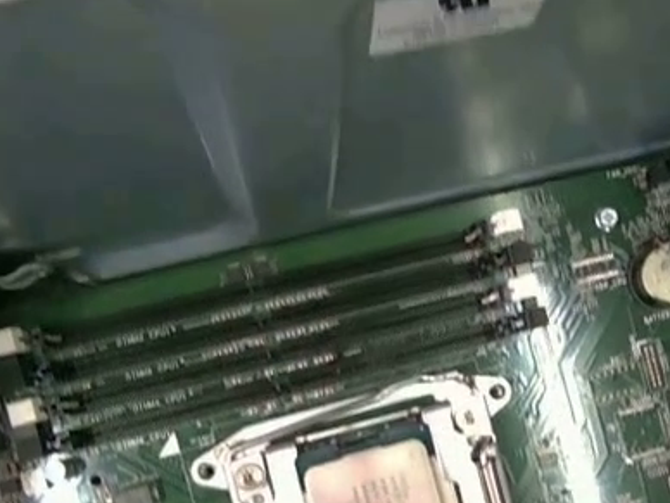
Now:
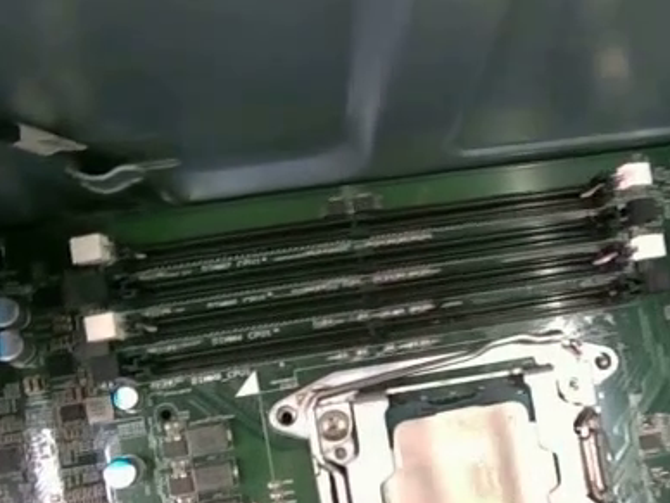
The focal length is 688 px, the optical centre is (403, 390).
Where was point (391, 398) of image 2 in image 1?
[300, 446]
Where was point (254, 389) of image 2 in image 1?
[175, 449]
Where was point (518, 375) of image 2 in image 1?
[417, 413]
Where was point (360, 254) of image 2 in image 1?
[261, 317]
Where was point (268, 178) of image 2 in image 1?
[169, 254]
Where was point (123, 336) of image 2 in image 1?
[44, 417]
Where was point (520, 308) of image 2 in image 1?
[416, 350]
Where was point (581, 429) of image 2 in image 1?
[479, 457]
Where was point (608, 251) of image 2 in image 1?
[493, 290]
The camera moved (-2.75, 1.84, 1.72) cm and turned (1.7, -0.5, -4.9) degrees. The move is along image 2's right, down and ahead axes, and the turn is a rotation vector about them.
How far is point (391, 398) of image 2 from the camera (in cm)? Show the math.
Match in image 1: (300, 446)
Lens distortion: small
Without the rotation = (300, 446) rotated by (-1.7, 0.5, 4.9) degrees = (301, 458)
Shift in x = 301 − 391 = -90 px
Pixels from centre = 301 − 403 = -102 px
Depth = (focal length × move right − pixels from centre × move ahead) ÷ shift = (688 × (-2.75) − (-102) × 1.72) ÷ (-90) = (-1892 − (-175.44)) ÷ (-90) = -1716.56 ÷ (-90) = 19.1 cm
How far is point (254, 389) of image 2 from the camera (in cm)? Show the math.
Match in image 1: (175, 449)
Lens distortion: small
Without the rotation = (175, 449) rotated by (-1.7, 0.5, 4.9) degrees = (176, 450)
Shift in x = 176 − 254 = -78 px
Pixels from centre = 176 − 403 = -227 px
Depth = (focal length × move right − pixels from centre × move ahead) ÷ shift = (688 × (-2.75) − (-227) × 1.72) ÷ (-78) = (-1892 − (-390.44)) ÷ (-78) = -1501.56 ÷ (-78) = 19.3 cm
